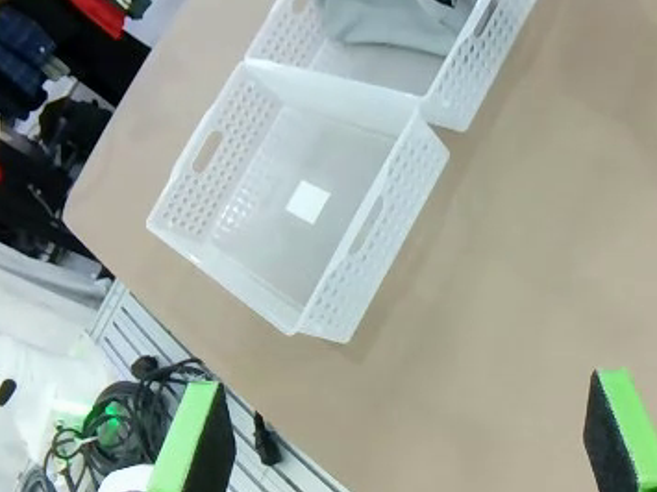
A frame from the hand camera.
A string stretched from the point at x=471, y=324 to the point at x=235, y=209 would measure 33.8 cm.
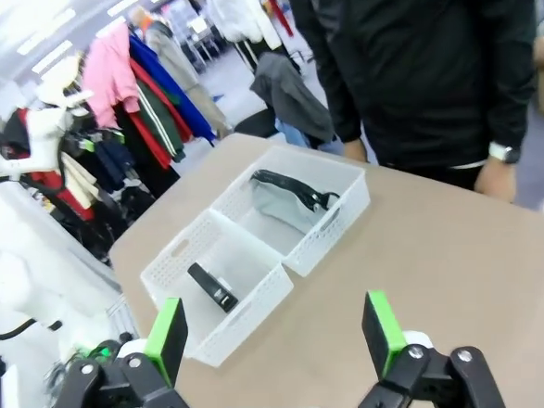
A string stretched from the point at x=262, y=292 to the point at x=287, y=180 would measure 21.3 cm.
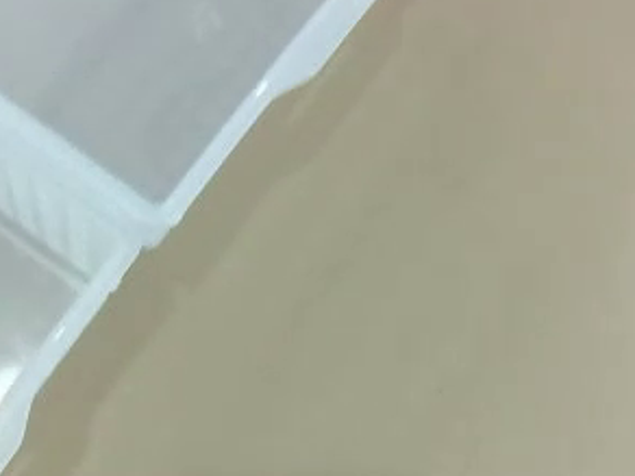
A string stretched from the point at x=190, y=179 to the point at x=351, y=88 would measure 12.4 cm.
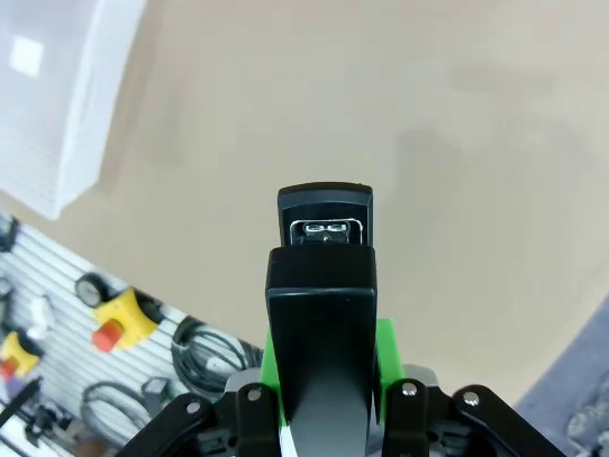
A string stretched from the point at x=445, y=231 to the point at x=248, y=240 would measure 17.4 cm.
